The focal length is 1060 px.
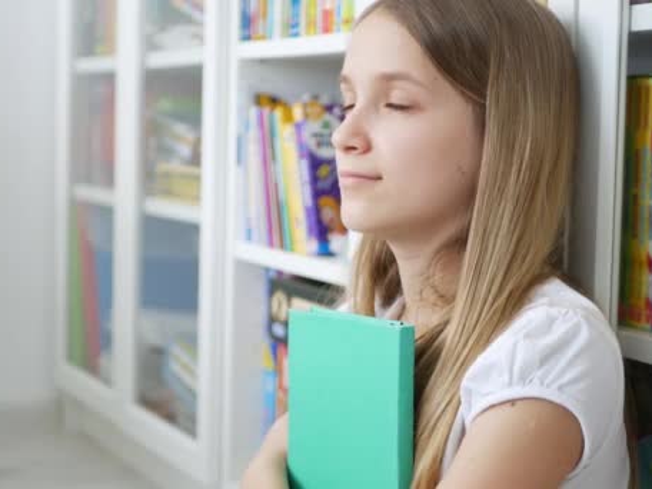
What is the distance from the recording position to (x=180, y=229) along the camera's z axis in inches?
81.3

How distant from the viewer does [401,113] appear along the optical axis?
1.04m

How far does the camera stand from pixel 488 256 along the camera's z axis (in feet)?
3.26

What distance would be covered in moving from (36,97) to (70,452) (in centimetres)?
94

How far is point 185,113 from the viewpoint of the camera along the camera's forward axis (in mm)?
2019

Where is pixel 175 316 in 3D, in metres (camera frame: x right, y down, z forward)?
(-0.30, 0.14, 2.11)

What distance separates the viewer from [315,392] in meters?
1.07

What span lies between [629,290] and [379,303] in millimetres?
297

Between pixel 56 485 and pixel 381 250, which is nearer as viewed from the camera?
pixel 381 250

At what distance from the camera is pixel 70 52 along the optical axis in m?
2.50

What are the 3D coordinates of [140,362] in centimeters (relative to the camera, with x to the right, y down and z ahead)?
(-39, 25, 220)

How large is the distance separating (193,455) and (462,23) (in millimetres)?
1145

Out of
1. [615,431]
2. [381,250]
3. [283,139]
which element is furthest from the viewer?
[283,139]

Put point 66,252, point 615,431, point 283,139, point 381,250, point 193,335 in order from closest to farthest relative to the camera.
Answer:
point 615,431 → point 381,250 → point 283,139 → point 193,335 → point 66,252

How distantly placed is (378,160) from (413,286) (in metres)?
0.15

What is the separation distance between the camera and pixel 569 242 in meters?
1.09

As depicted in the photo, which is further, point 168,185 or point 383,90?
point 168,185

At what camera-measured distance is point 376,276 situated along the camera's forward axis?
125 cm

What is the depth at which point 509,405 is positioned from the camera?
883mm

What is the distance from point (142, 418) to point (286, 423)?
0.98 meters

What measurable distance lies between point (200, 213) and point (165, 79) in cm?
34

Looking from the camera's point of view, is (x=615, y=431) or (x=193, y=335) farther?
(x=193, y=335)

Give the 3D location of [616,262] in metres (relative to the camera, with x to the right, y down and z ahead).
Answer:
(0.29, 0.02, 1.05)
